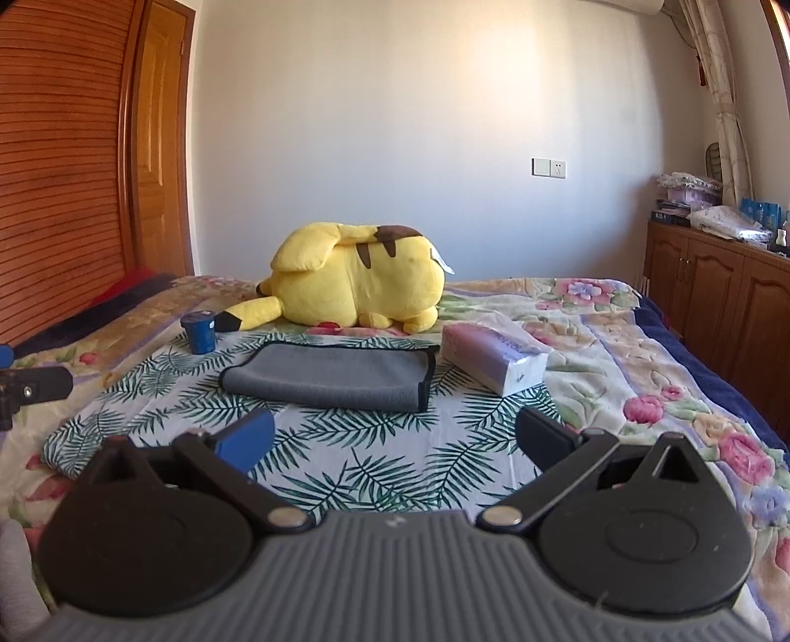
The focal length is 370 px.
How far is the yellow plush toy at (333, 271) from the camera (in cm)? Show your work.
Real size ≈ 21.2 cm
Opposite edges: (333, 322), (334, 223)
Apparent size = √((334 − 333)² + (322 − 223)²) = 99 px
Distance from the camera = focal length × real size / apparent size = 370 × 21.2 / 99 = 79.2 cm
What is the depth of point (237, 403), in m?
0.45
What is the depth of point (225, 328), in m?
0.68
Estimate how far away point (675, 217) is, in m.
1.26
